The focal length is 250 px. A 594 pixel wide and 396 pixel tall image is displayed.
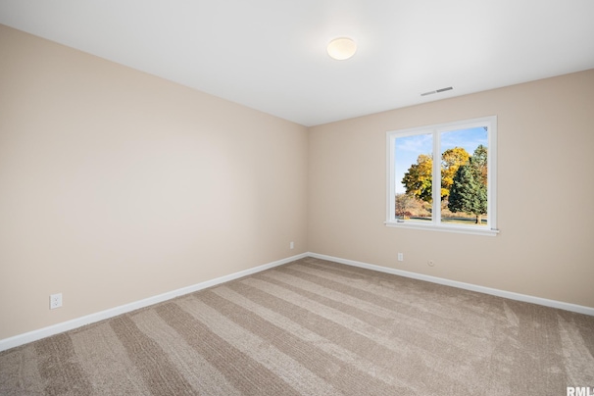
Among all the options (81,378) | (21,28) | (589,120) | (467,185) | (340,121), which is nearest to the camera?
(81,378)

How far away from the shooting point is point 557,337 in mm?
2228

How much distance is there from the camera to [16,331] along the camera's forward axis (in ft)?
7.03

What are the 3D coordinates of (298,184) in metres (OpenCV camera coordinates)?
(0.03, -0.27, 4.93)

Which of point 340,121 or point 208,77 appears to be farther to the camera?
point 340,121

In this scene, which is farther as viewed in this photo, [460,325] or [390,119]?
[390,119]

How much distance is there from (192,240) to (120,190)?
104 centimetres

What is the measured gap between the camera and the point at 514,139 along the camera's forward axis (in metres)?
3.01

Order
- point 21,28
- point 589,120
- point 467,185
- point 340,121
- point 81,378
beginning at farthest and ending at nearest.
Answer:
point 340,121 → point 467,185 → point 589,120 → point 21,28 → point 81,378

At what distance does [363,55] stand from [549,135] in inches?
92.7

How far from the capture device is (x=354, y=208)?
14.6 ft

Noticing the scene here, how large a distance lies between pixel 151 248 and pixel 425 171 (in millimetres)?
3889

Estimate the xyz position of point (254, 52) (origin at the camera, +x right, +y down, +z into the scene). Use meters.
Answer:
(-0.41, -1.41, 2.41)

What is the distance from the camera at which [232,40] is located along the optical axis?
223 centimetres

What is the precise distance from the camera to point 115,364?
192cm

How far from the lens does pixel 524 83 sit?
2932 millimetres

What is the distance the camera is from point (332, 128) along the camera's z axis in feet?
15.4

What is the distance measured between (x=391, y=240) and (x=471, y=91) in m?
2.34

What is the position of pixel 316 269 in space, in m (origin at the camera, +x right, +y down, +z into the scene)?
(0.32, 1.19, 4.26)

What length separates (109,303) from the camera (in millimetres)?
2632

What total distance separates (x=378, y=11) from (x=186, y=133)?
252 centimetres

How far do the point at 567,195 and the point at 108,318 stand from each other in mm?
5046

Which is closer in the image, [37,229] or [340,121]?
[37,229]
